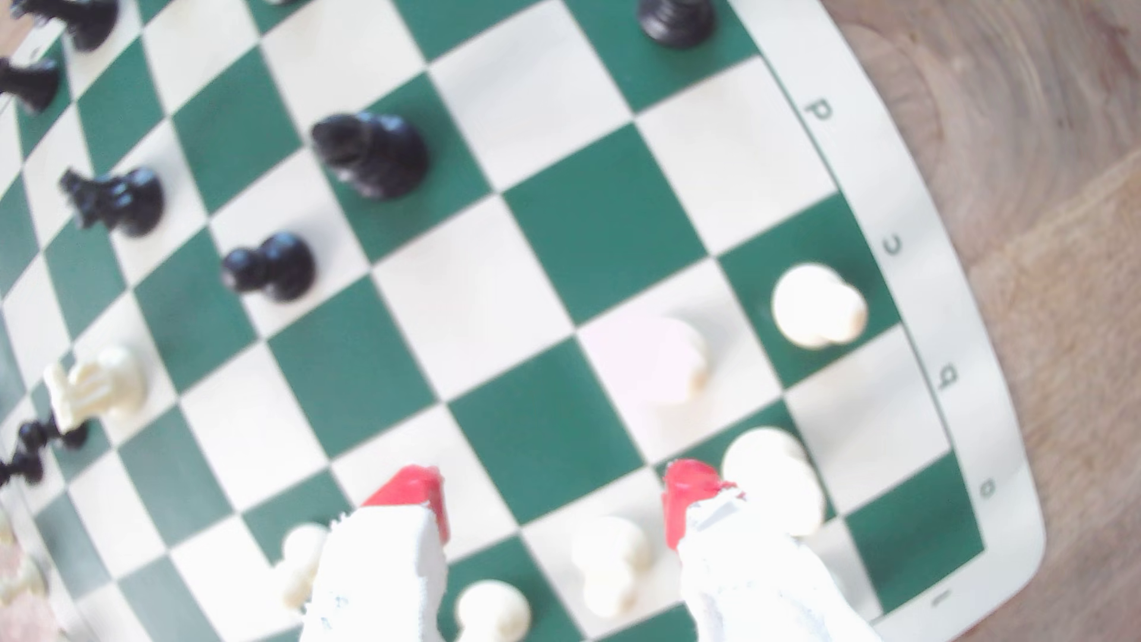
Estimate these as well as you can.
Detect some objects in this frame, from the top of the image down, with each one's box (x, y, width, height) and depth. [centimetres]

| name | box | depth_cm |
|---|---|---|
| green and white chessboard | [0, 0, 1044, 642] | 17.2 |
| black chess piece | [311, 112, 118, 88] | 14.9 |
| black chess piece | [59, 168, 105, 69] | 15.8 |
| black chess piece | [222, 232, 94, 70] | 16.2 |
| white chess piece | [771, 263, 97, 86] | 15.1 |
| white chess piece | [607, 317, 102, 88] | 14.9 |
| white chess piece | [44, 345, 103, 88] | 16.3 |
| black chess piece | [18, 415, 71, 37] | 15.4 |
| white chess piece | [721, 427, 104, 110] | 15.1 |
| white chess piece | [571, 517, 82, 101] | 16.6 |
| white chess piece | [273, 523, 56, 87] | 17.1 |

